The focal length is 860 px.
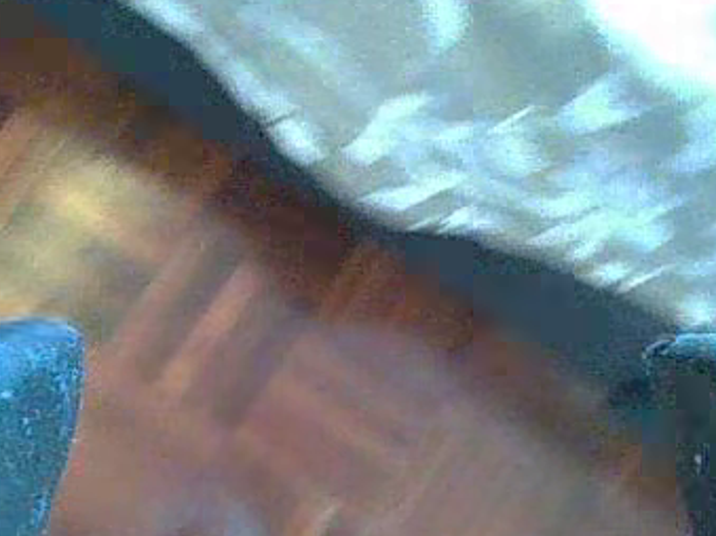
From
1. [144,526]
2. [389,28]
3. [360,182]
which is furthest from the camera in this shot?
[144,526]

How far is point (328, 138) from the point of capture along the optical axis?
43.5cm

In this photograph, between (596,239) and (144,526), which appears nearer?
(596,239)

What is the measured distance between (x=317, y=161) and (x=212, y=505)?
33.7 centimetres

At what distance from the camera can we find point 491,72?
0.345m

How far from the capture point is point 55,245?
0.677 m

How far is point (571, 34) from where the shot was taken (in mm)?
311

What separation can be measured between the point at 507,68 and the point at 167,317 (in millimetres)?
417

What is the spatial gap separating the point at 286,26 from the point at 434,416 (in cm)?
39.3

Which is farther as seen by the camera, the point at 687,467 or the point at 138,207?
the point at 138,207

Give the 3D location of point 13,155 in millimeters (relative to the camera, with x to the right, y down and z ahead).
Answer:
(-281, -92, 683)

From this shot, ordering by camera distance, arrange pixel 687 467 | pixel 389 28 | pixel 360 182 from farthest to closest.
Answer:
pixel 360 182 > pixel 389 28 > pixel 687 467

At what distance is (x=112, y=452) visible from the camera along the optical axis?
2.171ft

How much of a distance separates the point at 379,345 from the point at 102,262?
0.767 feet

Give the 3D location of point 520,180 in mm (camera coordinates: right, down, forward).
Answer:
(75, -40, 395)

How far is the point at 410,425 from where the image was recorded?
685 mm

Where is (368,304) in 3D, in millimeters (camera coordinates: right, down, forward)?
(8, 31, 689)

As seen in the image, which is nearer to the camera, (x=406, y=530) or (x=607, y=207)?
(x=607, y=207)

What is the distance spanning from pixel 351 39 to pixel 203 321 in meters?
0.366

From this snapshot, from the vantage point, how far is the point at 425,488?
2.237 feet

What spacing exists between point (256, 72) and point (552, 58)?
6.28 inches

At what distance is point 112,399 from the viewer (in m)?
0.667

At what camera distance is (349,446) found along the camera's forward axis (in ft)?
2.230
